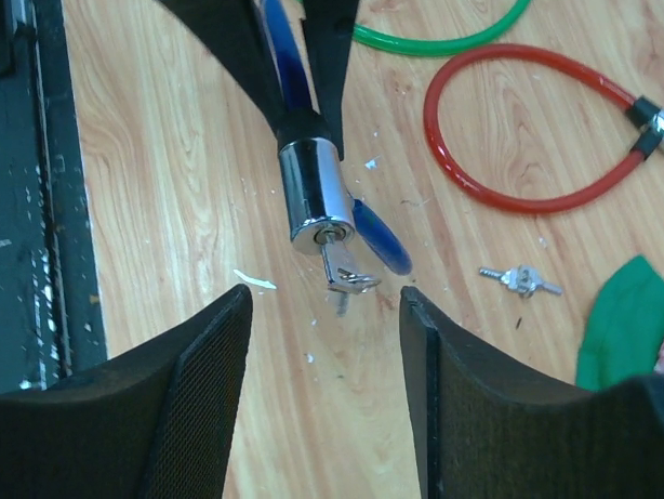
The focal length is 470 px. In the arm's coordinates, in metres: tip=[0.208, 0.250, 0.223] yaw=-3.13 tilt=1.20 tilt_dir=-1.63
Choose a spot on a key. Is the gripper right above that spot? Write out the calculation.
Key: pixel (340, 266)
Going straight down, the gripper lands at: (285, 351)
Error right in the image ≈ 0.006 m
Error up in the image ≈ 0.013 m
Image right, in the arm's axes = (cos(yaw), sin(yaw)) = (cos(-3.13), sin(-3.13)) = (-1.000, -0.012)
Image up, in the arm's axes = (-sin(yaw), cos(yaw)) = (0.012, -1.000)
Move = error right × image right + error up × image up = 0.006 × (-1.000, -0.012) + 0.013 × (0.012, -1.000) = (-0.006, -0.013) m
New position = tip + move = (0.208, 0.250) + (-0.006, -0.013) = (0.202, 0.237) m
Length of the move = √((-0.006)² + (-0.013)²) = 0.014 m
Lined up (within 0.02 m)? 0.014 < 0.02, so yes
